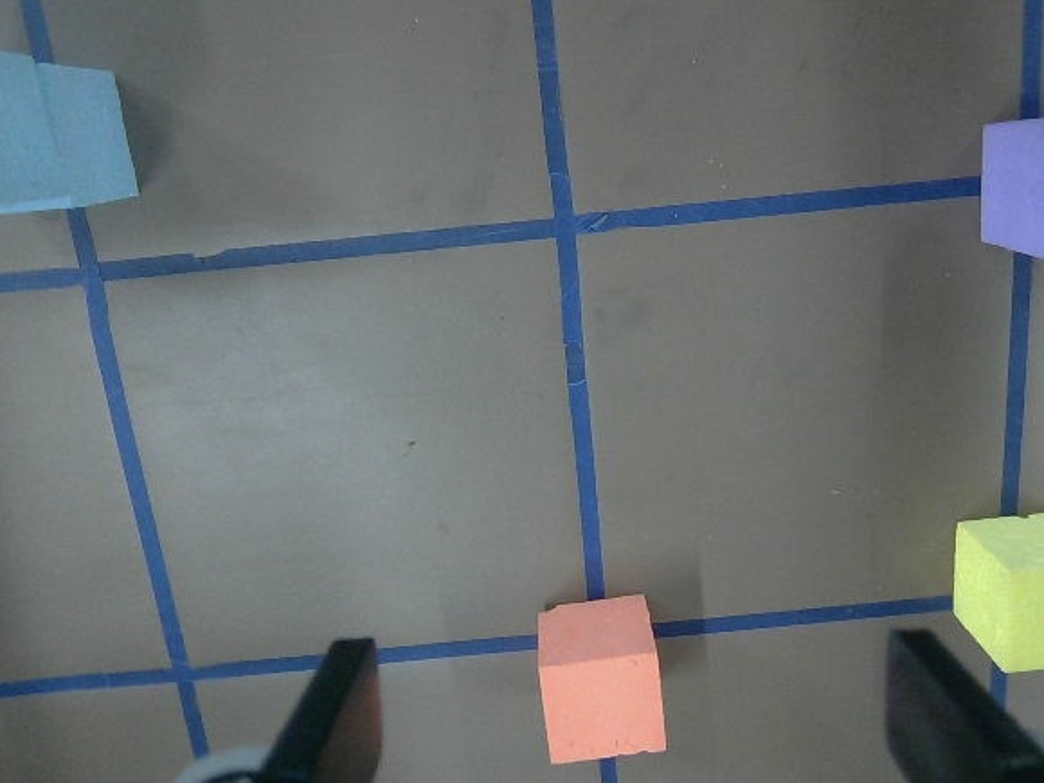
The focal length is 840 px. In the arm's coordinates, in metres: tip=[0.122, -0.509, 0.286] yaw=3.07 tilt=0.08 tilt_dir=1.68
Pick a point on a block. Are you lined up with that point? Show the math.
Block: pixel (600, 675)
Where the gripper would land: (580, 357)
Error right in the picture ≈ 0.005 m
Error up in the picture ≈ -0.155 m
Picture right, in the arm's axes = (cos(yaw), sin(yaw)) = (cos(3.07), sin(3.07)) = (-0.997, 0.072)
Picture up, in the arm's axes = (-sin(yaw), cos(yaw)) = (-0.072, -0.997)
Move = error right × picture right + error up × picture up = 0.005 × (-0.997, 0.072) + (-0.155) × (-0.072, -0.997) = (0.006, 0.155) m
New position = tip + move = (0.122, -0.509) + (0.006, 0.155) = (0.128, -0.354) m
Length of the move = √(0.006² + 0.155²) = 0.155 m
Lined up (within 0.02 m)? 0.155 ≥ 0.02, so no
